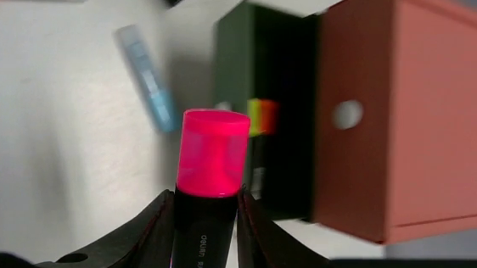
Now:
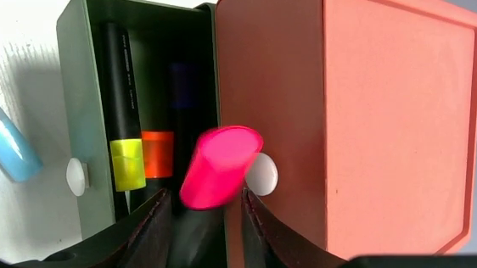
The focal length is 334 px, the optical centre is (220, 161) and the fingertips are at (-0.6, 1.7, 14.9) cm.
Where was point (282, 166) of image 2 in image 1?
[365, 105]
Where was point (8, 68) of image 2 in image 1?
[169, 56]
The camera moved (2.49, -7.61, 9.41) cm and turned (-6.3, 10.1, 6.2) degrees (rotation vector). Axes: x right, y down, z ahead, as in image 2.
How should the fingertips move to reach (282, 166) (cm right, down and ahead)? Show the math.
Same point in image 1: (365, 105)
Lens distortion: small
With the camera's turn undone = (365, 105) rotated by (6.3, -10.1, -6.2) degrees = (294, 59)
Parallax in y = 59 − 166 = -107 px
Pixels from centre = 59 − 161 = -102 px
Depth = (focal length × move down − pixels from centre × move ahead) ÷ parallax = (334 × (-7.61) − (-102) × 9.41) ÷ (-107) = (-2541.74 − (-959.82)) ÷ (-107) = -1581.92 ÷ (-107) = 14.8 cm
Right of the camera = (x − centre x) × depth ÷ focal length = (282 − 220) × 14.8 ÷ 334 = 2.7 cm
Down from the camera = (y − centre y) × depth ÷ focal length = (166 − 161) × 14.8 ÷ 334 = 0.2 cm
Offset = (right, down, depth) − fingertips = (2.7, 0.2, 14.8) − (-0.6, 1.7, 14.9) = (3.3, -1.5, -0.1) cm
If I closed now, would that point be between the fingertips? maybe
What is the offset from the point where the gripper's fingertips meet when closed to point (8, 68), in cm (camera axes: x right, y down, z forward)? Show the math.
Same point in image 1: (169, 56)
Lens distortion: small
With the camera's turn undone = (169, 56) rotated by (6.3, -10.1, -6.2) degrees = (88, 18)
Parallax in x = 88 − 8 = 80 px
Pixels from centre = 88 − 220 = -132 px
Depth = (focal length × move right − pixels from centre × move ahead) ÷ parallax = (334 × 2.49 − (-132) × 9.41) ÷ 80 = (831.66 − (-1242.12)) ÷ 80 = 2073.78 ÷ 80 = 25.9 cm
Right of the camera ≈ -16.7 cm
Down from the camera ≈ -7.3 cm
Offset = (right, down, depth) − fingertips = (-16.7, -7.3, 25.9) − (-0.6, 1.7, 14.9) = (-16.1, -9.0, 11.0) cm
If I closed now, would that point be between the fingertips? no
